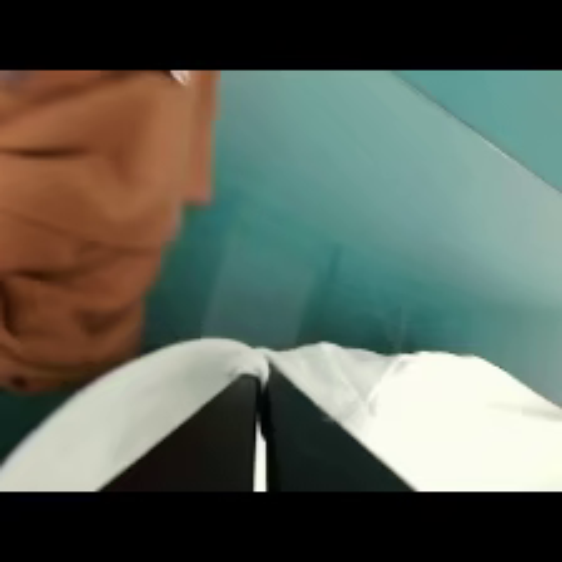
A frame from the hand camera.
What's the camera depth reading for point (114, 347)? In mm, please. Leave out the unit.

270

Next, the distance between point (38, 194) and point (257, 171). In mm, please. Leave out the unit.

124

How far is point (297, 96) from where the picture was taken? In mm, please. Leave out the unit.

351

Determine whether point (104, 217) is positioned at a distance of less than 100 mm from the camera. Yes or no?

no

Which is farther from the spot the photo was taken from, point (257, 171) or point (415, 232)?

point (415, 232)

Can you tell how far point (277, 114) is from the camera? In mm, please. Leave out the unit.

342

